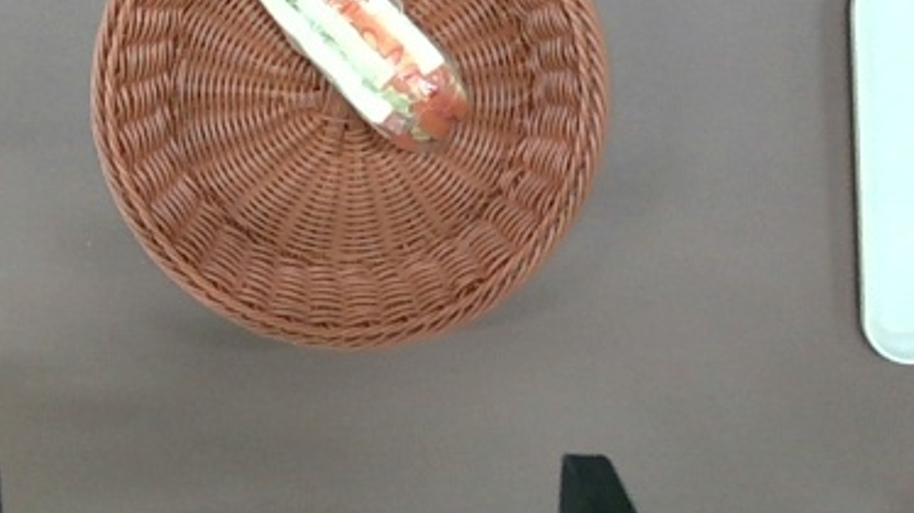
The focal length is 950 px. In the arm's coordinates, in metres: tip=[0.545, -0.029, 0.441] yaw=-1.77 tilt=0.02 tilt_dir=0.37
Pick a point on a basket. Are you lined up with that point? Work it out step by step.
Basket: pixel (311, 230)
Going straight down, the gripper lands at: (343, 147)
Gap right in the picture ≈ -0.021 m
Gap up in the picture ≈ -0.052 m
Picture right, in the arm's axes = (cos(yaw), sin(yaw)) = (cos(-1.77), sin(-1.77)) = (-0.198, -0.980)
Picture up, in the arm's axes = (-sin(yaw), cos(yaw)) = (0.980, -0.198)
Move = gap right * picture right + gap up * picture up = -0.021 * (-0.198, -0.980) + (-0.052) * (0.980, -0.198) = (-0.047, 0.031) m
New position = tip + move = (0.545, -0.029) + (-0.047, 0.031) = (0.498, 0.002) m
Distance to move = sqrt((-0.047)^2 + 0.031^2) = 0.056 m
Lined up (within 0.02 m)? 0.056 >= 0.02, so no
